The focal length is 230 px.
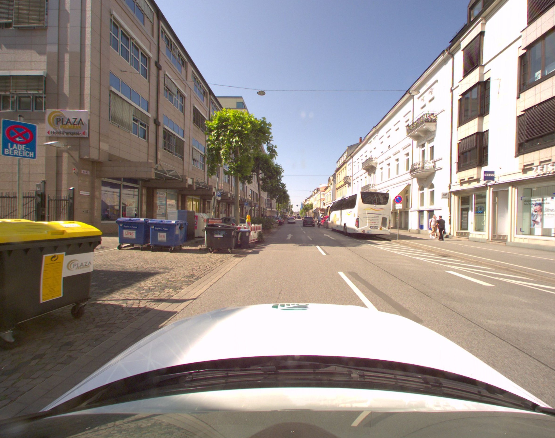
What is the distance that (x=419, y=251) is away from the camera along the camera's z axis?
10.7 m

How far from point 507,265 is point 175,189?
65.1ft

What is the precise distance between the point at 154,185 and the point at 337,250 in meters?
14.4

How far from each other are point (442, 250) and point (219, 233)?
10638 millimetres

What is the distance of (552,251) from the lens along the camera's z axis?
9.96 meters

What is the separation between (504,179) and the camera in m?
12.5

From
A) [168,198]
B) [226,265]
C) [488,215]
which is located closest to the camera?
[226,265]

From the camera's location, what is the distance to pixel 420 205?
21.6 m

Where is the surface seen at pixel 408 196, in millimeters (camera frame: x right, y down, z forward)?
(14669, -2493, 24800)

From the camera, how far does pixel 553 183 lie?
11.0 m

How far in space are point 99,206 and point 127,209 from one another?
2.52 m

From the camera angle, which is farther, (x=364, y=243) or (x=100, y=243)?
(x=364, y=243)

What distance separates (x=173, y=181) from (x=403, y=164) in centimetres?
2352

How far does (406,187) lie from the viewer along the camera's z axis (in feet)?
79.6

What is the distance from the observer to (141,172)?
1315 cm

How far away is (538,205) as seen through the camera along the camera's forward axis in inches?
445

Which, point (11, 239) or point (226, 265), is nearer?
point (11, 239)

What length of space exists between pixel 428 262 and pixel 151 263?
31.1 feet

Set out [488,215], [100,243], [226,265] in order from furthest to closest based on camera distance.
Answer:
[488,215]
[226,265]
[100,243]

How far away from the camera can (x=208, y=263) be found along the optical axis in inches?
295

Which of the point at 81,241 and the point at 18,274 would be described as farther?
the point at 81,241

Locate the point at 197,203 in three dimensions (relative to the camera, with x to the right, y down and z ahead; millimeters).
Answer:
(-9625, -1879, 28169)

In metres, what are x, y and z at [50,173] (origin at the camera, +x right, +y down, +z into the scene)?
(-12.09, -2.38, 12.70)
